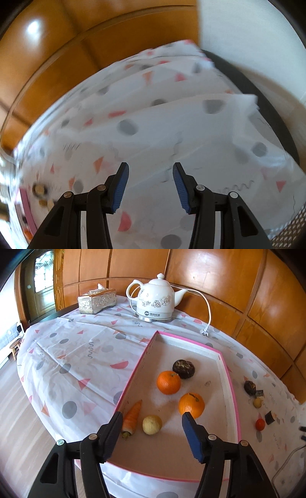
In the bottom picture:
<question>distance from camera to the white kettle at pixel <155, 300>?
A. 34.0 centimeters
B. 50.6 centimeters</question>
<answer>A. 34.0 centimeters</answer>
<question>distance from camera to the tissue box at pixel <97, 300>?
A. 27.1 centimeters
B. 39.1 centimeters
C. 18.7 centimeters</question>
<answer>B. 39.1 centimeters</answer>
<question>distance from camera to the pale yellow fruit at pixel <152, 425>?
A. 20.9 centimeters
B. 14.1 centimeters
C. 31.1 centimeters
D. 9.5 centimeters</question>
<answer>B. 14.1 centimeters</answer>
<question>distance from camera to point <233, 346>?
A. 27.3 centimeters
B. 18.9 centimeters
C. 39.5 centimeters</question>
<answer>C. 39.5 centimeters</answer>
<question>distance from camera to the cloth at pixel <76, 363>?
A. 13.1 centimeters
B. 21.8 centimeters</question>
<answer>B. 21.8 centimeters</answer>
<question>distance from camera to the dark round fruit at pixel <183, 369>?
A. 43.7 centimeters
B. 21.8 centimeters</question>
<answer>B. 21.8 centimeters</answer>
